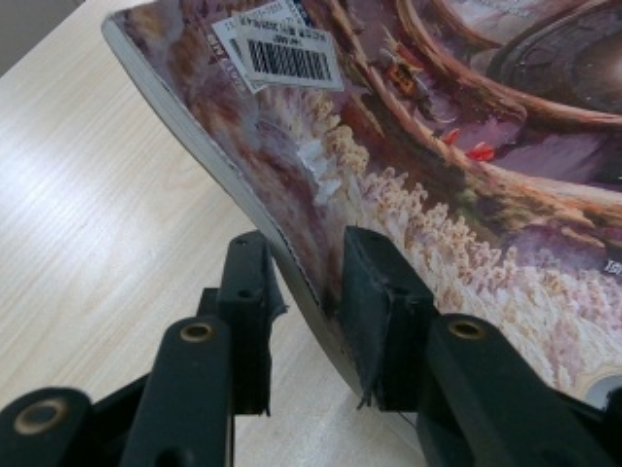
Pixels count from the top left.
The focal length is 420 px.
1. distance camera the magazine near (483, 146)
16.9 cm
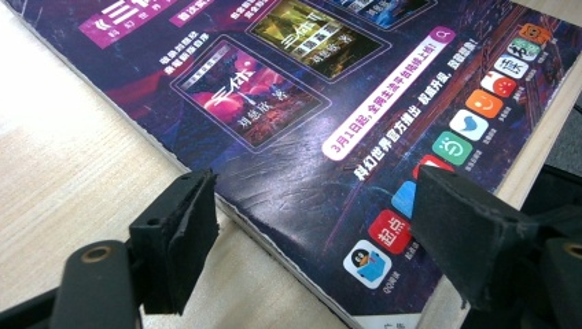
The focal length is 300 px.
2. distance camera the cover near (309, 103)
13.0 cm
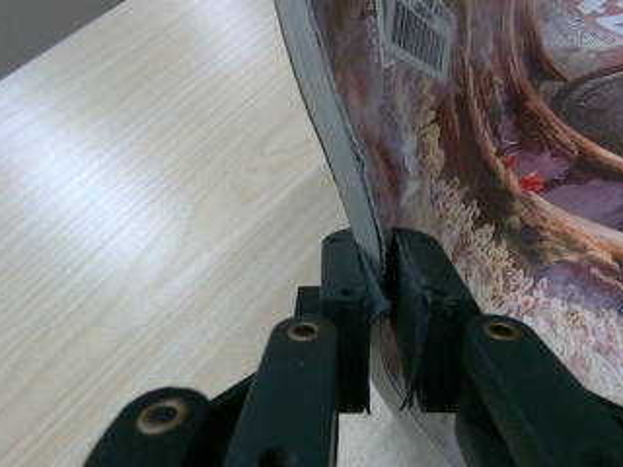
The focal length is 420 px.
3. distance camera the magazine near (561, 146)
16.3 cm
